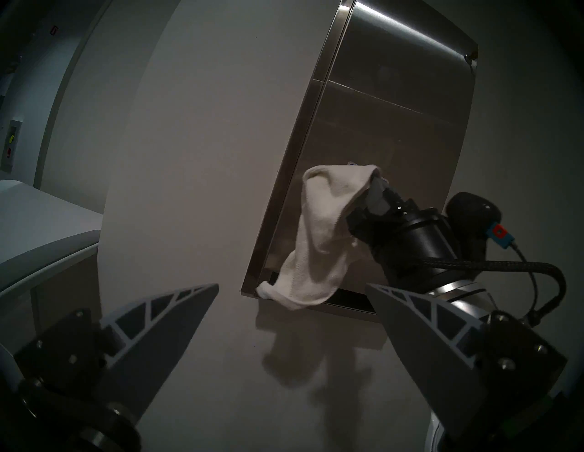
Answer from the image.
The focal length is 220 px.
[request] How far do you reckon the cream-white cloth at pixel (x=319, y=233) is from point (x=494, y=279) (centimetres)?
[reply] 60.4 centimetres
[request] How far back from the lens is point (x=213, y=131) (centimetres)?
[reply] 36.5 centimetres
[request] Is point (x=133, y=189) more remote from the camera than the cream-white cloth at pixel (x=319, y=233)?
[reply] yes
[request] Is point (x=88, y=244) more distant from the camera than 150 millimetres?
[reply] yes
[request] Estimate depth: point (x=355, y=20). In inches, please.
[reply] 12.6 inches
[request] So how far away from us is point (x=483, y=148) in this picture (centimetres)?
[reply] 46.0 centimetres
